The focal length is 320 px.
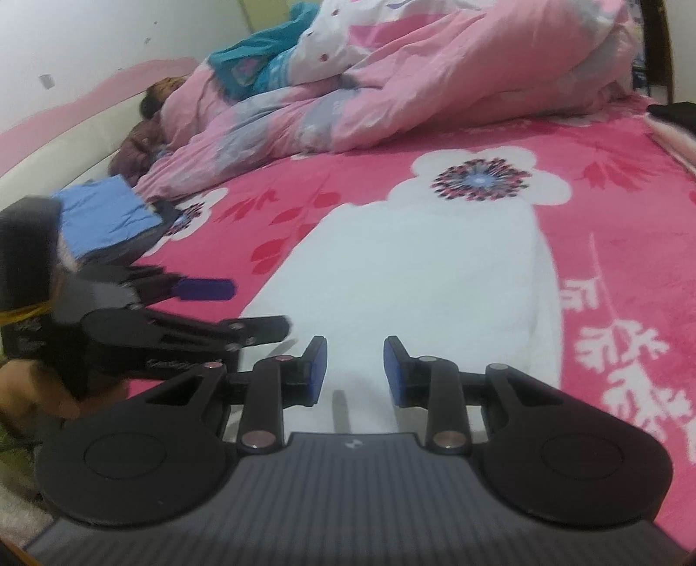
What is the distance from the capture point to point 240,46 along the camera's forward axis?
76.2 centimetres

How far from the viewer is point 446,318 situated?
0.672 ft

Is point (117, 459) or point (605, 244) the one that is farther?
point (605, 244)

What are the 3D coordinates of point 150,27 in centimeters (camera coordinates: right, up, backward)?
(-109.4, 130.0, -112.6)

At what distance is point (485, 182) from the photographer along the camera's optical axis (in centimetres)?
40.6

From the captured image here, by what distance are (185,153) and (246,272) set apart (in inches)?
22.12

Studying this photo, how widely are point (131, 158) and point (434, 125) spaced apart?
0.99 m

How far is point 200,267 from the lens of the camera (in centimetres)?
44.8

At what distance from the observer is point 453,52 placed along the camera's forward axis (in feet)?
1.42

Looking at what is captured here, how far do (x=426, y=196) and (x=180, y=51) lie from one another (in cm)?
183.1

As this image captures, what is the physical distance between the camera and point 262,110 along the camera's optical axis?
0.78 meters

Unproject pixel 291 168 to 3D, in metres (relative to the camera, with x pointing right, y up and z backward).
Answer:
(-0.135, 0.218, -0.681)

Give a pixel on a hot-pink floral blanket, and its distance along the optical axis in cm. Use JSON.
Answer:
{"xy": [609, 244], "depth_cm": 24.2}

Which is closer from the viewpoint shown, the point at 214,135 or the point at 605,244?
the point at 605,244

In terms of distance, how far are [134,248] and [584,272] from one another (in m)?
0.72

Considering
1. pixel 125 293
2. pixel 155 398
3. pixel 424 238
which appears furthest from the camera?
pixel 424 238

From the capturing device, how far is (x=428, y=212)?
323 millimetres

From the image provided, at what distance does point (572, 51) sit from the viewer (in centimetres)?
37.7
